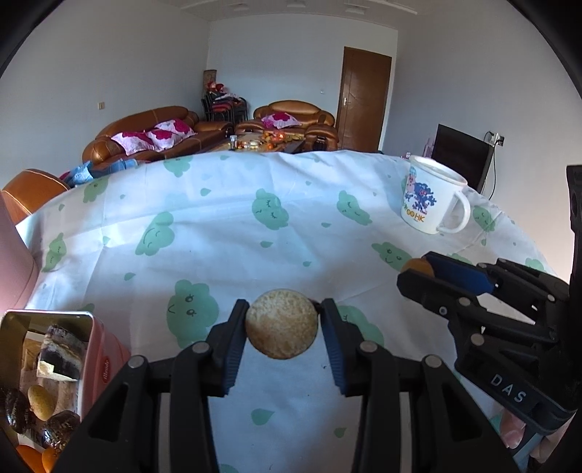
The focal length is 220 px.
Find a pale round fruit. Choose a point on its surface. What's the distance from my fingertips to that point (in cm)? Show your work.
Where the fingertips would meet: at (284, 307), depth ~ 13.1 cm
Pale round fruit: at (282, 319), depth ~ 9.7 cm
Ahead = object depth - fingertip depth = 9.7 - 13.1 = -3.4 cm
Right of the fingertips ~ -0.1 cm
Down from the fingertips ~ -0.3 cm
Straight-line distance = sqrt(ahead**2 + right**2 + down**2) = sqrt((-3.4)**2 + (-0.1)**2 + (-0.3)**2) = 3.4 cm
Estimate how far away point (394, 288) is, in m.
0.194
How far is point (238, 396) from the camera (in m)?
0.116
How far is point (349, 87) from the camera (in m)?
3.059
